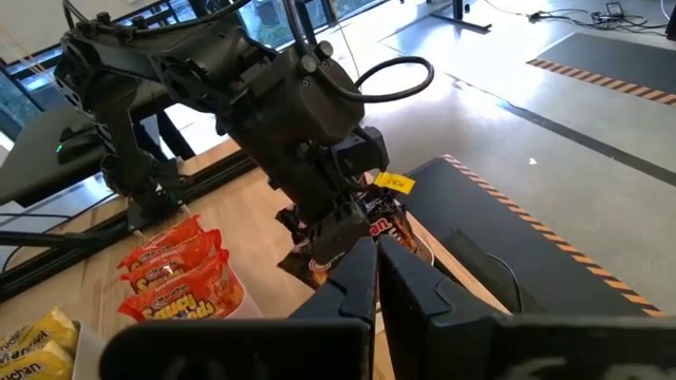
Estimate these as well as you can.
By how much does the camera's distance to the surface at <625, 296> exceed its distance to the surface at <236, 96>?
34.9 inches, approximately.
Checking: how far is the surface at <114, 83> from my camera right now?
Somewhere near 16.9 inches.
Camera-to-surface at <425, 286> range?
Estimated at 2.8 inches.
